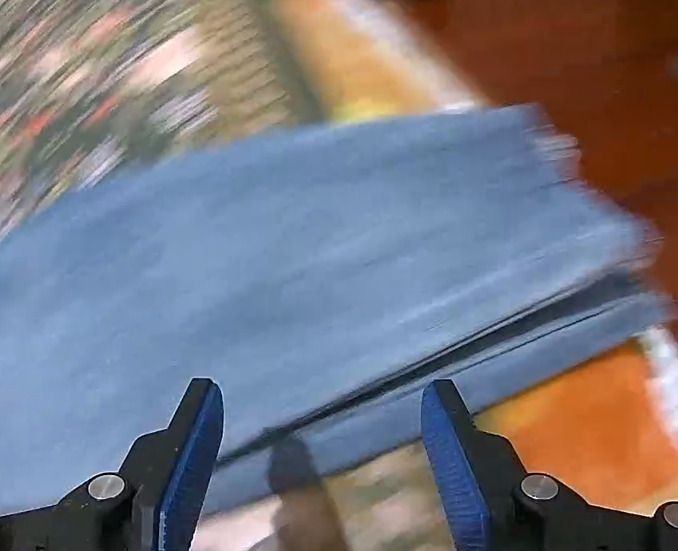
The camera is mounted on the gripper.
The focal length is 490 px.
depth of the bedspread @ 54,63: 392 millimetres
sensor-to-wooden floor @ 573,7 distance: 1090 millimetres
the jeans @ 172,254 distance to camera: 192 millimetres
